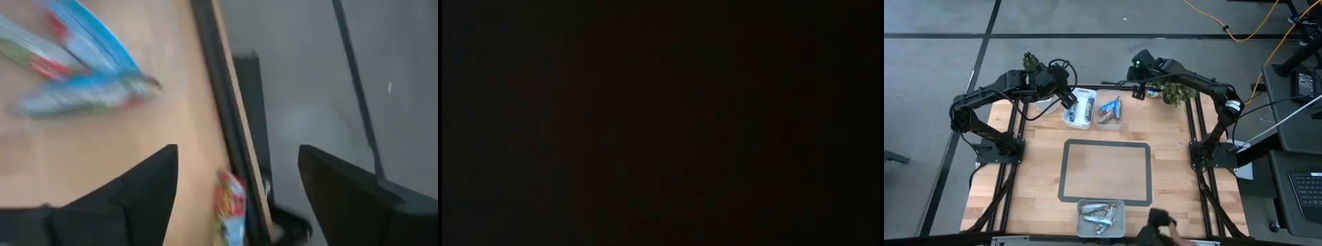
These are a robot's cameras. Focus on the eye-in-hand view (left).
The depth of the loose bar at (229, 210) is 11 inches.
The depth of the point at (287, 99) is 54 inches.
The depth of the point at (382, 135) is 64 inches.
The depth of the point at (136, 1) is 11 inches.
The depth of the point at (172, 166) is 4 inches.
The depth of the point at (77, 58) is 9 inches.
